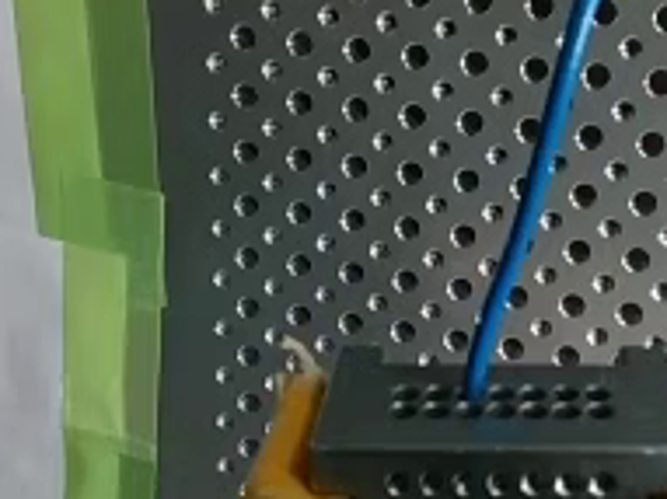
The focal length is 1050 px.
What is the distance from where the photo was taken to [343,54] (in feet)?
1.16

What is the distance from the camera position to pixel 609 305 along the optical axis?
1.152ft

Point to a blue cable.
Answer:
[546, 137]

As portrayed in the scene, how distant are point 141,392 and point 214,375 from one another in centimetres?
3.4

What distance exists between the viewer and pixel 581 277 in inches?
13.84

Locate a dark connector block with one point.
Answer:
(504,427)

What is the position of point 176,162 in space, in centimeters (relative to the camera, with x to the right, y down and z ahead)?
(-5.5, -3.1, 38.9)

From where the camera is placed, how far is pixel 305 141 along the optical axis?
369 mm

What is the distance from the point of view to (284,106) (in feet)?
1.21

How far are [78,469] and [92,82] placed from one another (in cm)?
16.4

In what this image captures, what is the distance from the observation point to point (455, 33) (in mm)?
339

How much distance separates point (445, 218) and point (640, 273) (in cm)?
7.0

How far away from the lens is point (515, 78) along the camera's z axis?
13.27 inches

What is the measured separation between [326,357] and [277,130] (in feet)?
0.28

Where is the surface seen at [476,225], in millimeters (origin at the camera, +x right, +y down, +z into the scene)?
(49, -8, 358)

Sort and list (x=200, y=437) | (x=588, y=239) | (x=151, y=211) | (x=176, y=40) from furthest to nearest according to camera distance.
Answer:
(x=200, y=437), (x=151, y=211), (x=176, y=40), (x=588, y=239)

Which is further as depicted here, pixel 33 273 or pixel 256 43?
pixel 33 273

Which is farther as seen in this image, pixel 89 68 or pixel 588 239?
pixel 89 68

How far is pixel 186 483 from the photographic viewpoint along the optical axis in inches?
17.21
